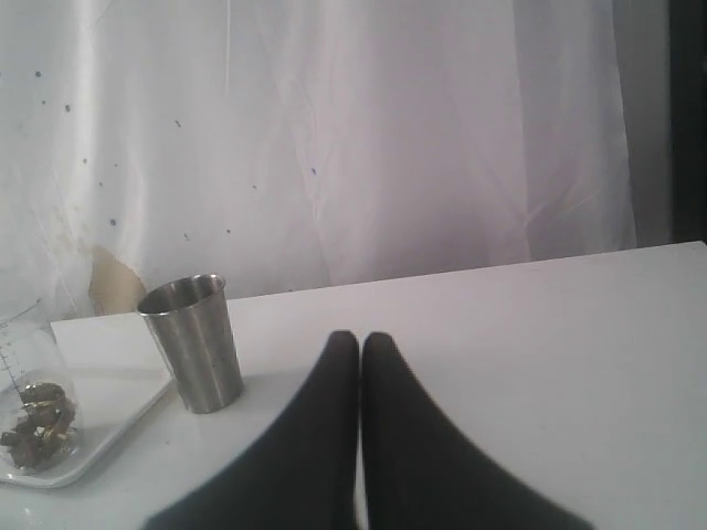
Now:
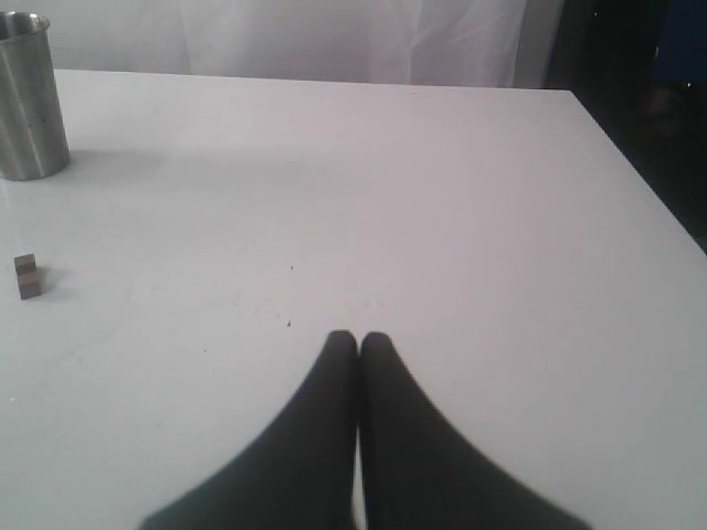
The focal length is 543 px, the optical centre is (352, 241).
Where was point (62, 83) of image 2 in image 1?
[229, 311]
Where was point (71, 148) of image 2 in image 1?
[243, 376]
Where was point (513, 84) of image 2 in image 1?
[636, 244]
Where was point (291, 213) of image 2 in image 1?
hidden
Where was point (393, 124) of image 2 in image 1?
[521, 307]
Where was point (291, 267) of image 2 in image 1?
hidden
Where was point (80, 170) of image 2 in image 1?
[250, 394]
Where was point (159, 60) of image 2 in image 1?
[303, 276]
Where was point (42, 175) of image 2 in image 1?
[222, 404]
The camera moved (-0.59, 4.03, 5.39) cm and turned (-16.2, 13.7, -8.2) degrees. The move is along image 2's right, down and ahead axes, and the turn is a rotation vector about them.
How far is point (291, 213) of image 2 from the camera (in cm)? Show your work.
Same point in image 1: hidden, so can't triangulate
Depth ≈ 47.0 cm
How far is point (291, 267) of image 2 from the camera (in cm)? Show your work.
Same point in image 1: hidden, so can't triangulate
Depth ≈ 40.8 cm
